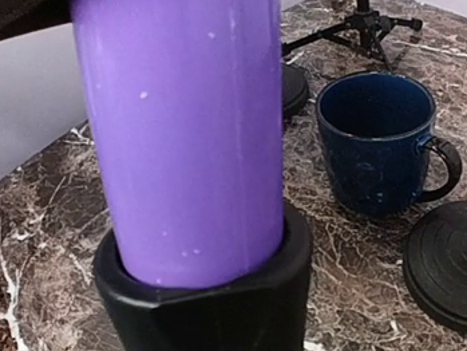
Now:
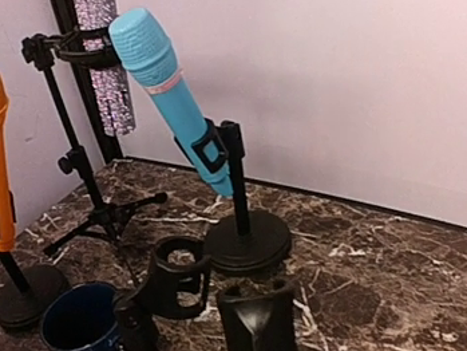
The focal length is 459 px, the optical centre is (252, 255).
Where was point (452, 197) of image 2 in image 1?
out of view
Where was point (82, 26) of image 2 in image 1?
out of view
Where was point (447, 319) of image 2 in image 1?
out of view
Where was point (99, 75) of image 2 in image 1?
out of view
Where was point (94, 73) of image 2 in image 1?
out of view
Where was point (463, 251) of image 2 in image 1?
out of view
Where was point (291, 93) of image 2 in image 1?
out of view
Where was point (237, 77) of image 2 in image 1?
out of view
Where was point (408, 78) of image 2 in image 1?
out of view
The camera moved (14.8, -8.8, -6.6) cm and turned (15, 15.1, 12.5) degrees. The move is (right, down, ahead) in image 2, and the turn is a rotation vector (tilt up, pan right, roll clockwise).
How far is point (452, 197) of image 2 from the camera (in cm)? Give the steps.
Same point in image 1: out of view, so can't triangulate
Depth ~ 55.2 cm
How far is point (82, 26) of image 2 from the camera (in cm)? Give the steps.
Same point in image 1: out of view, so can't triangulate
Depth ~ 39.3 cm
